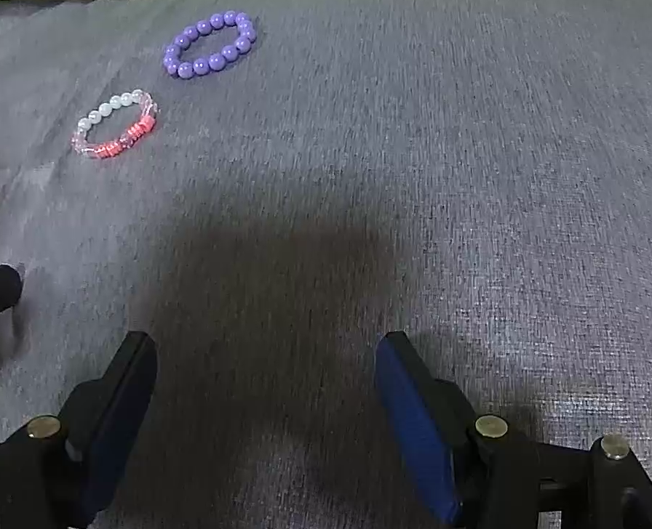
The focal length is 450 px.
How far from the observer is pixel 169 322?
14.6 centimetres

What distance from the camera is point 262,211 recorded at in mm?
165

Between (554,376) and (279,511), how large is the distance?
0.281ft

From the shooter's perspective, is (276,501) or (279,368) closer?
(276,501)

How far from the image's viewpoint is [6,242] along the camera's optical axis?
183mm

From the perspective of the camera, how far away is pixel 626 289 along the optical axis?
126mm

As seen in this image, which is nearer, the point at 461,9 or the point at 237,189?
the point at 237,189

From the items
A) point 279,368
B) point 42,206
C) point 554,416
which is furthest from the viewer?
point 42,206

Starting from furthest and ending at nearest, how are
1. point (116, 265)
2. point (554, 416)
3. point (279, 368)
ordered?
point (116, 265), point (279, 368), point (554, 416)

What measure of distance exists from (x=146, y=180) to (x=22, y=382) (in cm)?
10.4

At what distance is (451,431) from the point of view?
81 mm

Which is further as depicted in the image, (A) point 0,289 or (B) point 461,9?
(B) point 461,9

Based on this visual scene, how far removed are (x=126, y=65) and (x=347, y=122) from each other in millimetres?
166

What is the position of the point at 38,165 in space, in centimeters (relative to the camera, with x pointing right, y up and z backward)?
(-16.3, 5.5, -21.2)

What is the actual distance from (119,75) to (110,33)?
3.17 inches

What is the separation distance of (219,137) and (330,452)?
0.467 ft

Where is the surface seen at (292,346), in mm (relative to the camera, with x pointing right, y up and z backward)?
(-10, -25, -135)

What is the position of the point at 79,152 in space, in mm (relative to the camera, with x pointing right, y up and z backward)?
(-131, 59, -208)

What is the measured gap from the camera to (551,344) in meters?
0.12

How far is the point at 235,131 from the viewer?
7.59 inches

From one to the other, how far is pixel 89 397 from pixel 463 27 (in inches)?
9.54

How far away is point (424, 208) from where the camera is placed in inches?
6.11

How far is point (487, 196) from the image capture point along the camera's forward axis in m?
0.15
